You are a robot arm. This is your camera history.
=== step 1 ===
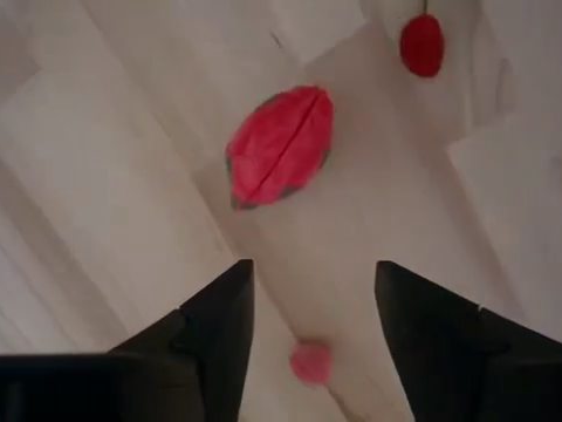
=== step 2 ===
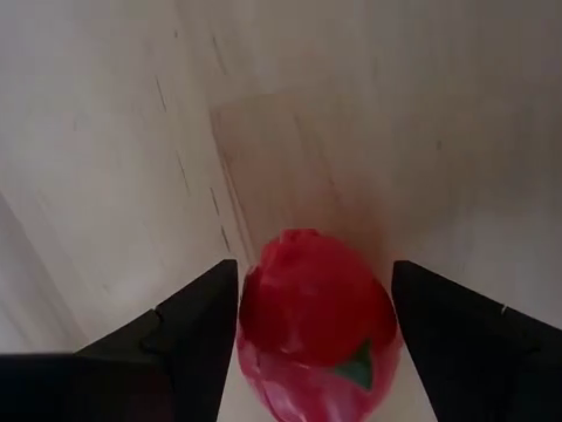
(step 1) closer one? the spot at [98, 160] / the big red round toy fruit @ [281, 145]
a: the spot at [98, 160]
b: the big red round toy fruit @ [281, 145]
b: the big red round toy fruit @ [281, 145]
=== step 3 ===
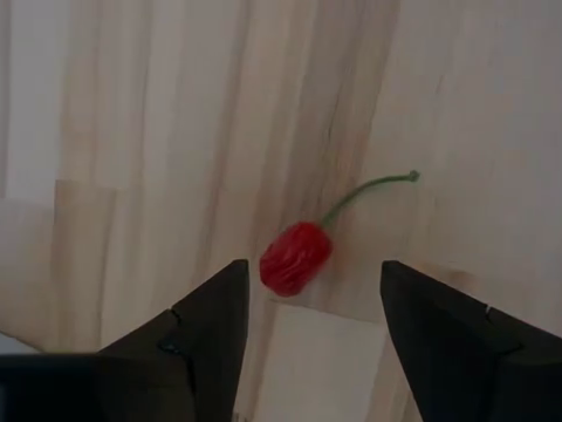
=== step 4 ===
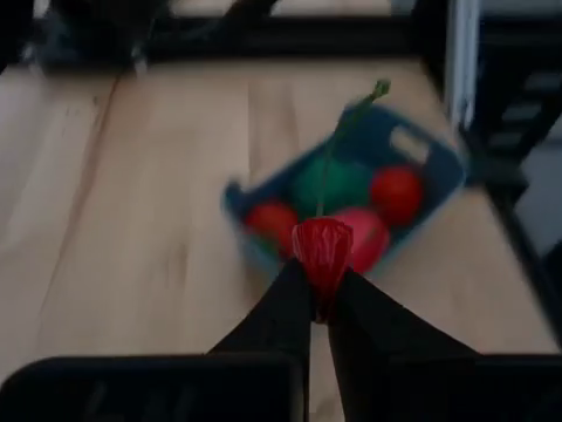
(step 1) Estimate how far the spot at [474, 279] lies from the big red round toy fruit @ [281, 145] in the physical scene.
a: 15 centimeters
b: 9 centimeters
a: 15 centimeters
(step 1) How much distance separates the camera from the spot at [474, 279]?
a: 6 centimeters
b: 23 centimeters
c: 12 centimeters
b: 23 centimeters
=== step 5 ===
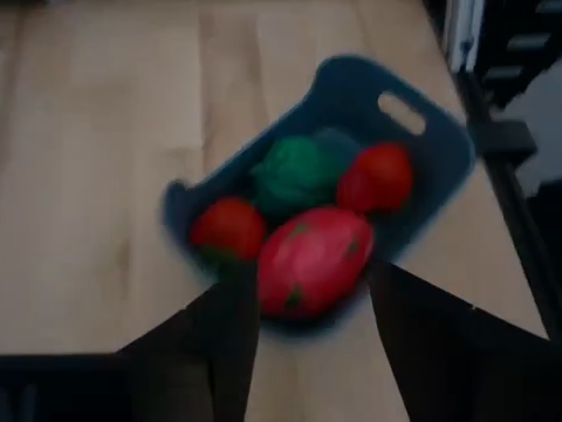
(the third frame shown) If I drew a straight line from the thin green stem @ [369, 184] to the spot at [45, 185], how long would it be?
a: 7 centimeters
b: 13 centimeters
b: 13 centimeters
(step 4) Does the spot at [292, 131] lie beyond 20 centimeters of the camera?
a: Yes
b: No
a: Yes
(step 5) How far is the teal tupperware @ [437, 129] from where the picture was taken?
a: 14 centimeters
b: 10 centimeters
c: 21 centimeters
c: 21 centimeters
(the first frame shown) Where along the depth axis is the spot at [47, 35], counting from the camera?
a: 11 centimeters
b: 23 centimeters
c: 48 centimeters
b: 23 centimeters
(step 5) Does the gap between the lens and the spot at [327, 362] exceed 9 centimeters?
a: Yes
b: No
a: Yes
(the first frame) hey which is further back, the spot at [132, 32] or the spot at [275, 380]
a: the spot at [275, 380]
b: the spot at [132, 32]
a: the spot at [275, 380]
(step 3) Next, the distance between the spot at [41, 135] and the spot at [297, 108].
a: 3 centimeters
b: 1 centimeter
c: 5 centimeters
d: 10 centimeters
d: 10 centimeters
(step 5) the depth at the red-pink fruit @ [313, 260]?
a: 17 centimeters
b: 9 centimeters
a: 17 centimeters
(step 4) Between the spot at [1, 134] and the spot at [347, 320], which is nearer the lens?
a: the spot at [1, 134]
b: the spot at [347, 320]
b: the spot at [347, 320]
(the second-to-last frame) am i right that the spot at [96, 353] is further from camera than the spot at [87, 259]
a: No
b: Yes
a: No
